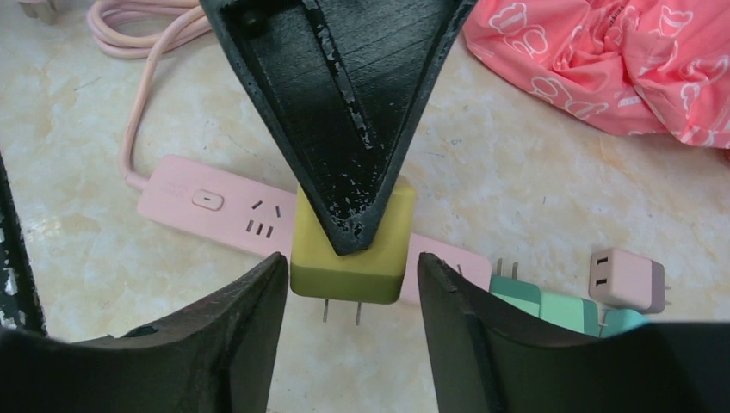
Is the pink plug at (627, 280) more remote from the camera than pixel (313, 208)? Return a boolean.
true
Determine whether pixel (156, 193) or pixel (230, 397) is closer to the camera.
pixel (230, 397)
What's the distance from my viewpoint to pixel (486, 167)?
about 318 mm
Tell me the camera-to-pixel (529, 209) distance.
about 313 mm
